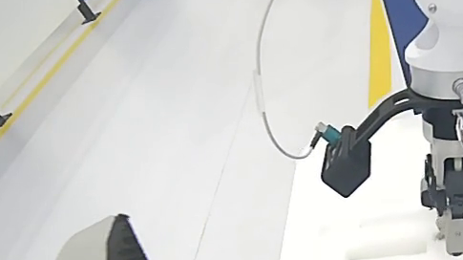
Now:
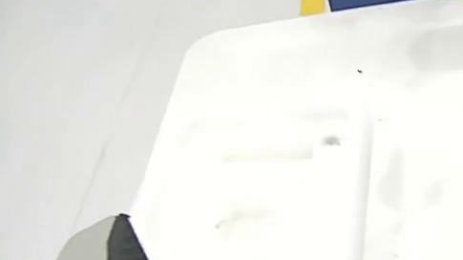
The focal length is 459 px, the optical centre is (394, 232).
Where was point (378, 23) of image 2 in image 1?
hidden
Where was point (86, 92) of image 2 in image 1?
[185, 174]
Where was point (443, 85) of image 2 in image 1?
out of view
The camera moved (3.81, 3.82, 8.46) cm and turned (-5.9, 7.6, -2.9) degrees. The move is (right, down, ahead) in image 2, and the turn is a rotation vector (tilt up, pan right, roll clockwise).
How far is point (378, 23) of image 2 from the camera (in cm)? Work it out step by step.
In image 1: hidden, so can't triangulate
Estimated depth ≈ 59.8 cm
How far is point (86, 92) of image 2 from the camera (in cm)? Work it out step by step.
In image 1: (185, 174)
Lens distortion: too large to triangulate
Estimated depth ≈ 161.7 cm
